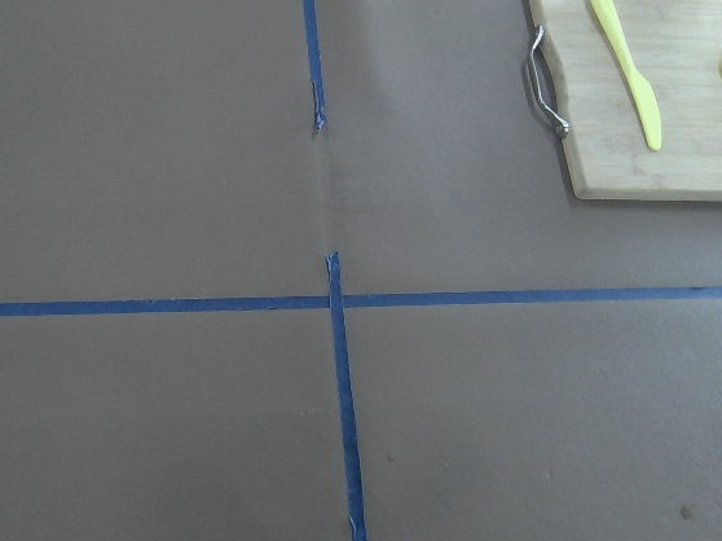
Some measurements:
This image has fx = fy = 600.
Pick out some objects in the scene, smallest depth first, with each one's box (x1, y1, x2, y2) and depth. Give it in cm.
yellow plastic knife: [590, 0, 662, 151], 52.8 cm
wooden cutting board: [531, 0, 722, 201], 55.9 cm

